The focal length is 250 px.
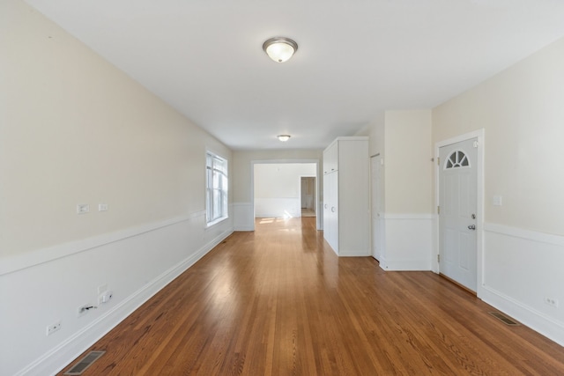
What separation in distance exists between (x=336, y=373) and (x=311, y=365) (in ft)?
0.63

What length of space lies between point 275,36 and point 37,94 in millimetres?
1794

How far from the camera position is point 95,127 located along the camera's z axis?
2.26 meters

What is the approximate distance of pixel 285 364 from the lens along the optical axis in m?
1.90

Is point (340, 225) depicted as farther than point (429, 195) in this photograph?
Yes

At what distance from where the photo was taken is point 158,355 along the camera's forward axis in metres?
2.02

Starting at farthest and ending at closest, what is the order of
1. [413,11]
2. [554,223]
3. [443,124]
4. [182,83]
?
[443,124] → [182,83] → [554,223] → [413,11]

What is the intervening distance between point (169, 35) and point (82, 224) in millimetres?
1736

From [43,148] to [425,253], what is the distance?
15.9 ft

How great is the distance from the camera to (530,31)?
201 cm

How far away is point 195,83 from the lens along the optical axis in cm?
291

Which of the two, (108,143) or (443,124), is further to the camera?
(443,124)

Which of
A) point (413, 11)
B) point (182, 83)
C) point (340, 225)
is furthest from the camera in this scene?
point (340, 225)

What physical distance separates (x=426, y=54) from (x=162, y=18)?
7.55 ft

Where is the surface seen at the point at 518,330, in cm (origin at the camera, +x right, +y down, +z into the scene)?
(225, 136, 235)

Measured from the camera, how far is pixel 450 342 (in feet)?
7.12

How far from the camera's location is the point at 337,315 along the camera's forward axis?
263cm

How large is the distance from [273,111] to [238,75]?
51.9 inches

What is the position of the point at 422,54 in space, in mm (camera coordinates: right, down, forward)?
(1329, -1267, 2334)

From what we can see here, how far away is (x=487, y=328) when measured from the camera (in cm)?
239

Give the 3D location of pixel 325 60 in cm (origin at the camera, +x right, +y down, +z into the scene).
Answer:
(43, -125, 241)

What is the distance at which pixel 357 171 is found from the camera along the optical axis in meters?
4.96

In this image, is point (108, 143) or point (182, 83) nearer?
point (108, 143)
